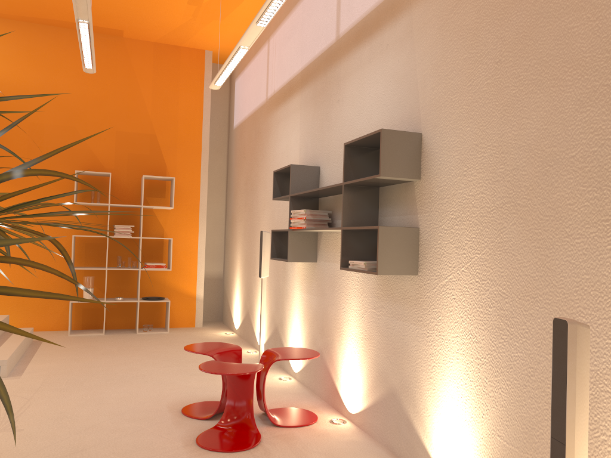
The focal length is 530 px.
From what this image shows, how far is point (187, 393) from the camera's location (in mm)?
4166

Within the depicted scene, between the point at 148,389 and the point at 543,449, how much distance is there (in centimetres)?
311

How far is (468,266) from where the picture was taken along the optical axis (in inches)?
99.1

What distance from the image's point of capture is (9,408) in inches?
33.2

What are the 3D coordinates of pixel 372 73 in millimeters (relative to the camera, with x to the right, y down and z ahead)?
(447, -1036, 3527)

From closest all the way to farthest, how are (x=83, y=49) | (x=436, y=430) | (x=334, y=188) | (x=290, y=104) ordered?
1. (x=436, y=430)
2. (x=334, y=188)
3. (x=83, y=49)
4. (x=290, y=104)

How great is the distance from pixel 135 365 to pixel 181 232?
2530 millimetres

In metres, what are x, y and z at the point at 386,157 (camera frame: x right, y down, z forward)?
(0.44, -0.39, 2.85)

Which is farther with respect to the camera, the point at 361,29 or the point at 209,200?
the point at 209,200

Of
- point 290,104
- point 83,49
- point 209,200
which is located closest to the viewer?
point 83,49

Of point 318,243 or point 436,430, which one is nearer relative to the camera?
point 436,430

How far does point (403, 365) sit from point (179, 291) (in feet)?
15.6

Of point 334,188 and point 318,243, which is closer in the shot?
point 334,188

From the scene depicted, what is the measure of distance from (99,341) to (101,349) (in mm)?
451

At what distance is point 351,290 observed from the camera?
3.70 metres

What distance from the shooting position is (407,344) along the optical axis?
299cm

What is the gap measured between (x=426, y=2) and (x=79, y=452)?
317cm

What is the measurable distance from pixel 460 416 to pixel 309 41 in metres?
3.43

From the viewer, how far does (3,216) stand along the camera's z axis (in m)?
6.48

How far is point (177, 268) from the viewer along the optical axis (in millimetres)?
7199

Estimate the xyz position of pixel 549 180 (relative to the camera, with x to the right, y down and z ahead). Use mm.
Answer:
(955, -188, 2067)

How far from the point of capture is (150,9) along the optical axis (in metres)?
6.11

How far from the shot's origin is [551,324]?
2035mm
